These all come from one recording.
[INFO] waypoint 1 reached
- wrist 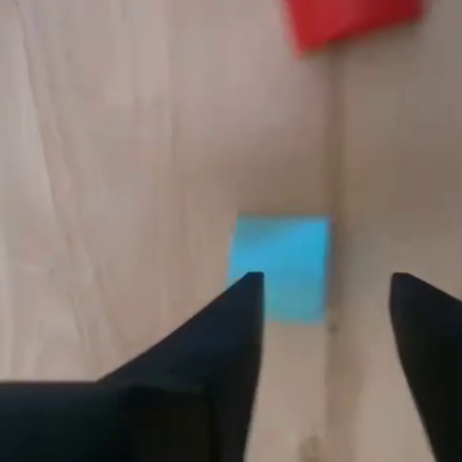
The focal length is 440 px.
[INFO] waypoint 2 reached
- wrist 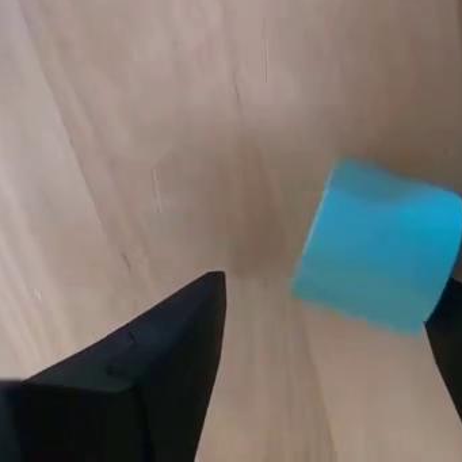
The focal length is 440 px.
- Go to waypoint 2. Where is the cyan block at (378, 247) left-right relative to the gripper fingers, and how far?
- 0.008 m right
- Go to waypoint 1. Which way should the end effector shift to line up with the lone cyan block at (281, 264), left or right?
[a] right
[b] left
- [b]
